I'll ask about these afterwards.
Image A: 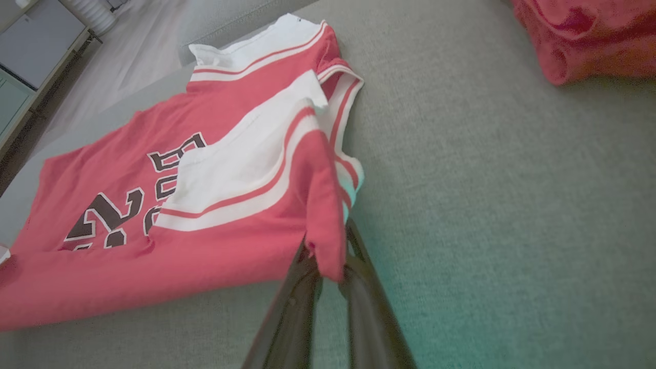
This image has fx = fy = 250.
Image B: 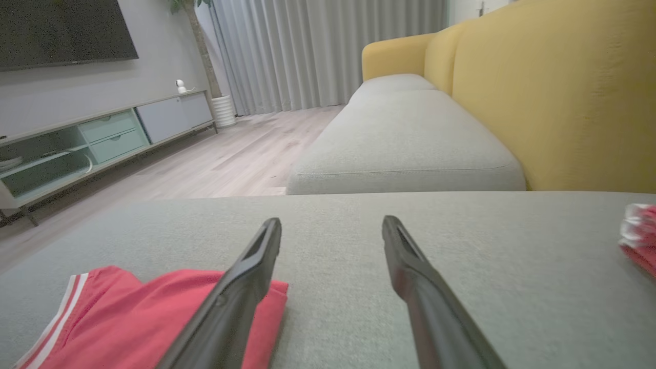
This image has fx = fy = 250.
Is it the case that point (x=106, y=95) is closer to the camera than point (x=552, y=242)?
No.
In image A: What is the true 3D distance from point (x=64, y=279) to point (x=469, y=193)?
About 10.8 inches.
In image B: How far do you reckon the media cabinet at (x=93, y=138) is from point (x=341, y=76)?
About 112.0 inches.
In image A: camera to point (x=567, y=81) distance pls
About 5.4 inches.
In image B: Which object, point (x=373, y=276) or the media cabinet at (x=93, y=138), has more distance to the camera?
The media cabinet at (x=93, y=138).
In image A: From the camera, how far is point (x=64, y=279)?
About 6.8 inches.
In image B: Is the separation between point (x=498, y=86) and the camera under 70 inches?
Yes.
